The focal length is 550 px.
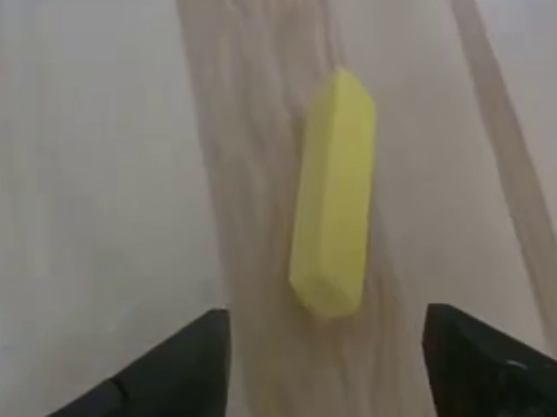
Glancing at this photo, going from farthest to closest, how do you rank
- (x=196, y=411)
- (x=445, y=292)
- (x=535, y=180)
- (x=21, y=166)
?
(x=535, y=180) → (x=445, y=292) → (x=21, y=166) → (x=196, y=411)

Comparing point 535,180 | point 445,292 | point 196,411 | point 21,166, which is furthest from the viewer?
point 535,180

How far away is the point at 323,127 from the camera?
14.3 centimetres

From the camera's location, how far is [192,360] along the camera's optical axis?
3.11 inches

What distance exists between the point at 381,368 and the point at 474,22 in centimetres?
11.7

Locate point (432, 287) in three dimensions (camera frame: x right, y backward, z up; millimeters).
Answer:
(43, -151, -22)

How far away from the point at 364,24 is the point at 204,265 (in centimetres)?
8.9

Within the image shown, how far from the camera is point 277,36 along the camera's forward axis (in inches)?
6.19

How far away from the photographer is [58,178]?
0.128m

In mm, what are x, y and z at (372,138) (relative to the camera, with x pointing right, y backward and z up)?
(27, -158, 20)

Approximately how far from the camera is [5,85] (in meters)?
0.130

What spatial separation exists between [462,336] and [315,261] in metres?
0.048

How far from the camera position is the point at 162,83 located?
0.468ft

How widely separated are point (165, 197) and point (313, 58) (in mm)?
60

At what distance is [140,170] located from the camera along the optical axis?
0.135 m

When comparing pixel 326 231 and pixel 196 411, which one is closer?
pixel 196 411

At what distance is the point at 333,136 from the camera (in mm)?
140

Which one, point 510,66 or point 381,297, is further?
point 510,66

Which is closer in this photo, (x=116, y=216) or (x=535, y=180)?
(x=116, y=216)

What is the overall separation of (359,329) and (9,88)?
104mm

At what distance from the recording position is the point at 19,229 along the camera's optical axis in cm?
12.3

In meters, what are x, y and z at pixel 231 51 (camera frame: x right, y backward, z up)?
(-0.013, -0.151, 0.042)

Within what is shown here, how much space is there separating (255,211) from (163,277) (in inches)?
1.13
